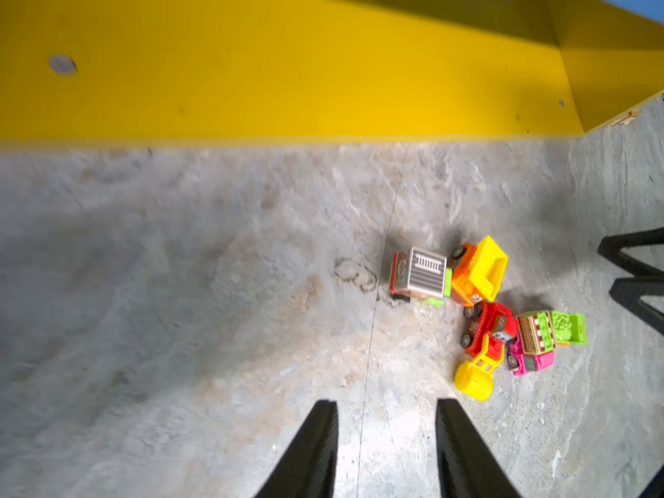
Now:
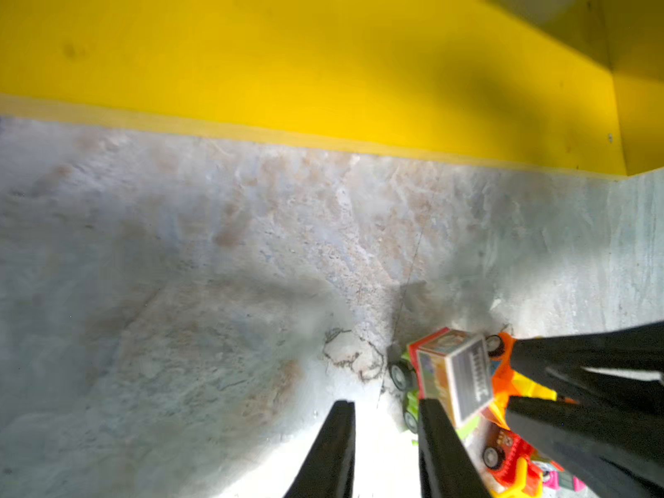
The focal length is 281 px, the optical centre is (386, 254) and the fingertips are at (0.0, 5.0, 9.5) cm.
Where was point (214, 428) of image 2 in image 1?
[273, 313]
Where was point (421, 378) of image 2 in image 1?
[399, 281]
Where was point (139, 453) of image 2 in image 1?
[235, 323]
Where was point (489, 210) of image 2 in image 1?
[451, 173]
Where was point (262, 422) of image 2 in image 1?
[300, 312]
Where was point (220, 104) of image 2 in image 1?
[256, 125]
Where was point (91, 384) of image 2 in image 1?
[207, 284]
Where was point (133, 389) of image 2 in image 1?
[228, 289]
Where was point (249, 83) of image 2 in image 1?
[271, 110]
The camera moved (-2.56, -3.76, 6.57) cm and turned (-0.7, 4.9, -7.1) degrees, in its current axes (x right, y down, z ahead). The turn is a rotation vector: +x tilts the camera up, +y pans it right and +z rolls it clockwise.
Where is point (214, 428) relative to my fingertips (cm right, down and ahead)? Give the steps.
Same point in image 1: (273, 313)
Lens distortion: small
Corrected for the turn = (273, 313) rotated by (0.7, -4.9, 7.1) degrees = (238, 295)
Disparity in y = 295 - 428 = -133 px
Pixels from centre = 295 - 254 = 41 px
Depth = (focal length * move down - pixels from centre * move ahead) / disparity = (281 * (-3.76) - 41 * 6.57) / (-133) = (-1056.56 - 269.37) / (-133) = -1325.93 / (-133) = 10.0 cm
Right of the camera: about -6.2 cm
Down from the camera: about 5.8 cm
Offset = (right, down, depth) - fingertips = (-6.2, 5.8, 10.0) - (0.0, 5.0, 9.5) = (-6.2, 0.8, 0.5) cm
Between the fingers? no
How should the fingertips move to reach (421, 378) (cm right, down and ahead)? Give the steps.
Same point in image 1: (399, 281)
Lens distortion: small
Corrected for the turn = (399, 281) rotated by (0.7, -4.9, 7.1) degrees = (372, 277)
Disparity in y = 277 - 378 = -101 px
Pixels from centre = 277 - 254 = 23 px
Depth = (focal length * move down - pixels from centre * move ahead) / disparity = (281 * (-3.76) - 23 * 6.57) / (-101) = (-1056.56 - 151.11) / (-101) = -1207.67 / (-101) = 12.0 cm
Right of the camera: about 1.5 cm
Down from the camera: about 5.0 cm
Offset = (right, down, depth) - fingertips = (1.5, 5.0, 12.0) - (0.0, 5.0, 9.5) = (1.5, 0.0, 2.5) cm
Between the fingers? no
